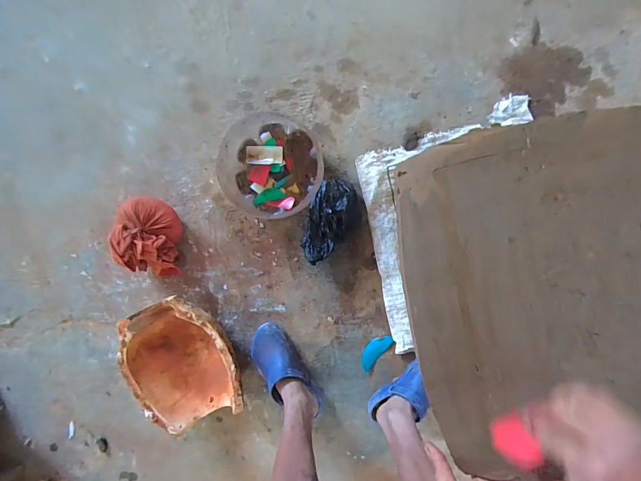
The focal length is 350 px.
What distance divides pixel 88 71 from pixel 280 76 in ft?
1.773

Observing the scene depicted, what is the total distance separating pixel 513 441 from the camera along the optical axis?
1.286 feet

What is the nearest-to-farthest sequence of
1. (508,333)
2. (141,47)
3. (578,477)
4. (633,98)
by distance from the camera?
(578,477) < (508,333) < (633,98) < (141,47)

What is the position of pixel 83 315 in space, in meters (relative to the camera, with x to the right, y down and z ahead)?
(-0.691, 0.218, 1.022)

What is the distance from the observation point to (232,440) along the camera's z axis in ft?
3.400

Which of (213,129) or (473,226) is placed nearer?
(473,226)

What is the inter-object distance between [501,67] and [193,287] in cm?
96.5

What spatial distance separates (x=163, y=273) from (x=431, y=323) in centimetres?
74.5

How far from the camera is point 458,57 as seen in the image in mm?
842

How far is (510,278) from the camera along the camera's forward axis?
0.415 meters

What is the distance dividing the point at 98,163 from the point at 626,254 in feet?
3.732

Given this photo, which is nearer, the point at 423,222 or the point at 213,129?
the point at 423,222

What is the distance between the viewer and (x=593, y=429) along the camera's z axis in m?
0.335

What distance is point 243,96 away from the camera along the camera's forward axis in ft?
2.966

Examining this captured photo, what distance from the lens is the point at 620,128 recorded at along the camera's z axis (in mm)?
394

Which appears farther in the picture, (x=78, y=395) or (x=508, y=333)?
(x=78, y=395)

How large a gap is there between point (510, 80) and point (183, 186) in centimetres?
86.3

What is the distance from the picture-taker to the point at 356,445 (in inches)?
38.64

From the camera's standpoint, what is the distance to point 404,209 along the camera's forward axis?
16.97 inches

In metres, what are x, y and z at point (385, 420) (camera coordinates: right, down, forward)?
(0.160, 0.445, 0.863)

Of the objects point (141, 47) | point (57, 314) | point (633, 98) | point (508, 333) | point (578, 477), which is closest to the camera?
point (578, 477)

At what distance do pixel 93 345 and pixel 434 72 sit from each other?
3.936 feet

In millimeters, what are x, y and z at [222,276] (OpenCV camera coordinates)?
(-271, 100, 964)
